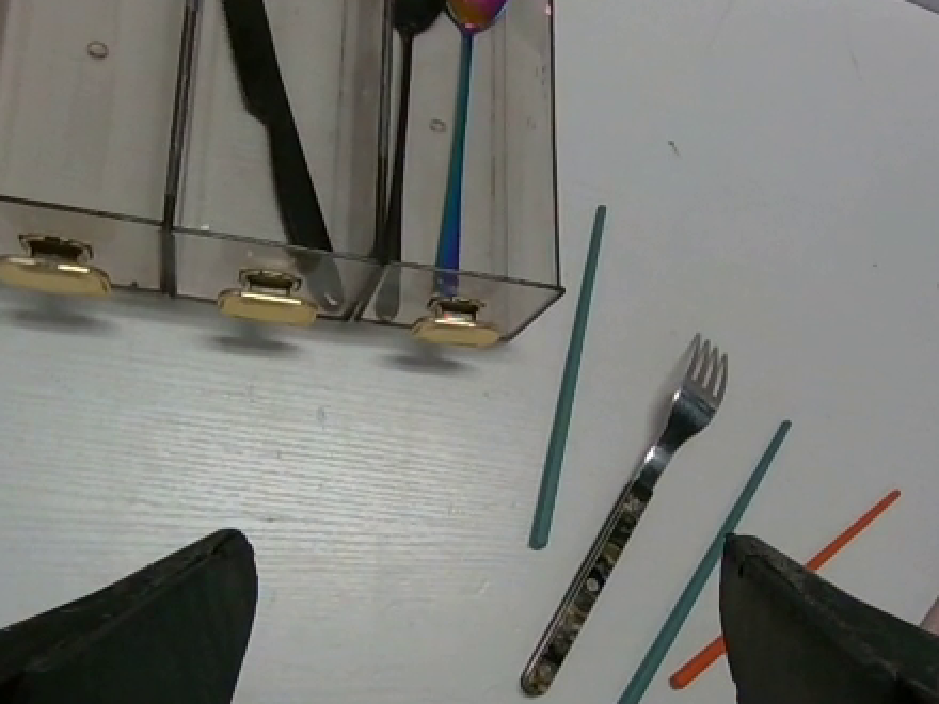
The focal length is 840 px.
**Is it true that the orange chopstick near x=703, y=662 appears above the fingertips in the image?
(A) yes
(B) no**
(B) no

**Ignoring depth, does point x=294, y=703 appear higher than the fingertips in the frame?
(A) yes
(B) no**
(B) no

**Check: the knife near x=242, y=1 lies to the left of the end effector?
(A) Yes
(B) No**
(A) Yes

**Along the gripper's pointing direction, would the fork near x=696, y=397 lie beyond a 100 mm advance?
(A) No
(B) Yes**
(B) Yes

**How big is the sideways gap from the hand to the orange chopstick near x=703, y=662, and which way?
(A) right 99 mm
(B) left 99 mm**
(A) right 99 mm

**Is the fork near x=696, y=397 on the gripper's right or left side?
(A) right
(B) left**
(A) right

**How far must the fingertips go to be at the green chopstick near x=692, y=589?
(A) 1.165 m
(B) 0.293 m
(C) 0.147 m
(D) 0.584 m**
(B) 0.293 m

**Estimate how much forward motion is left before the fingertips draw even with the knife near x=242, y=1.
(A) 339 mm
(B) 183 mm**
(A) 339 mm

